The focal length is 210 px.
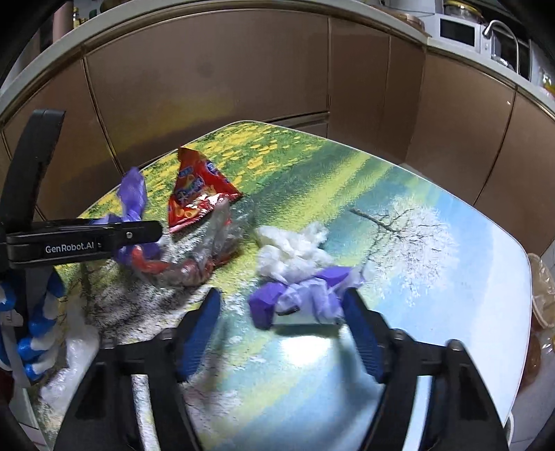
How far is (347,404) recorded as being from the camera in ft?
0.31

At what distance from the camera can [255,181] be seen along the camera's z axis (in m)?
0.25

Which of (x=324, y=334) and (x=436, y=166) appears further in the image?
(x=436, y=166)

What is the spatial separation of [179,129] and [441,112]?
1.02 metres

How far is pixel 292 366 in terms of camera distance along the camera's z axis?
0.12 metres

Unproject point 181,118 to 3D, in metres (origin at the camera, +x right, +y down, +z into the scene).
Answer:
(-0.210, -0.247, 0.364)

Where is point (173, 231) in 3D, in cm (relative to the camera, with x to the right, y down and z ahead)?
(-10.1, -0.5, 18.3)

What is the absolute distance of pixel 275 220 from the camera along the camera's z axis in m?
0.20

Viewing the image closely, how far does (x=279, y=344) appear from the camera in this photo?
0.416 feet

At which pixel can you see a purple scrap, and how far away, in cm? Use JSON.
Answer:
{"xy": [298, 295], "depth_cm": 11.6}

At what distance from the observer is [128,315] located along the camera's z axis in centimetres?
13.8

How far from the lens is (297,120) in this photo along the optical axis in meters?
0.52

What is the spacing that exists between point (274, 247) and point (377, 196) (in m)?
0.14

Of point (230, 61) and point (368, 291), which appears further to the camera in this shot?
point (230, 61)

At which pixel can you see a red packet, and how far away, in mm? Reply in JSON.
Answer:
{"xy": [194, 194], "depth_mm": 203}

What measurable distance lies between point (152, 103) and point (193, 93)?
8.6cm

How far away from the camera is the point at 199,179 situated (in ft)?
0.67

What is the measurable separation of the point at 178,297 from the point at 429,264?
21.4 cm

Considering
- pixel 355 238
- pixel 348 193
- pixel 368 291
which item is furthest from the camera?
pixel 348 193
